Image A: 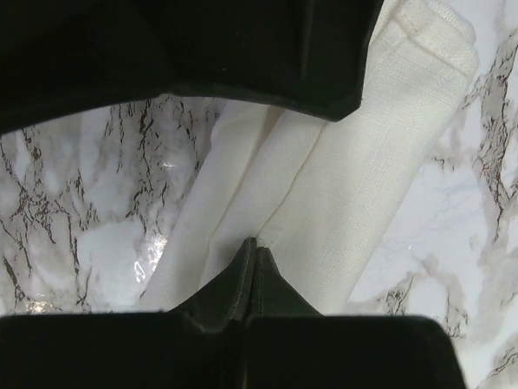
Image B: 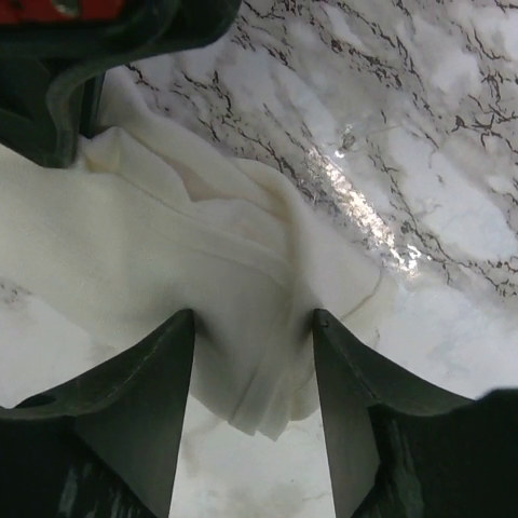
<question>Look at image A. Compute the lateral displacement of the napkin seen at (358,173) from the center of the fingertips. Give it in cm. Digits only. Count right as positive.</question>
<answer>+4.5</answer>
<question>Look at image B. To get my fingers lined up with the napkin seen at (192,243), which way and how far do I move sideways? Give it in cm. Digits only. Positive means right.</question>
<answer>-2.0</answer>
